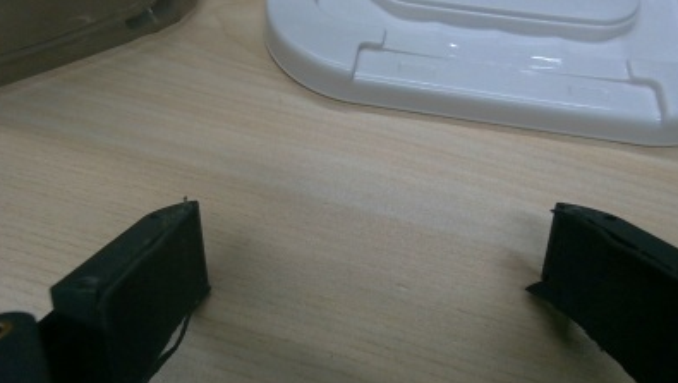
The spot at 363,363 has a depth from the camera of 8.9 centimetres.
Measured from the camera, the spot at 376,320 is 9.4 centimetres away.
The distance between the lens and the spot at 407,239 is 10.4 centimetres.
The spot at 175,285 sits 7.1 centimetres from the camera.
The estimated depth of the spot at 48,210 from the camera is 10.8 centimetres.
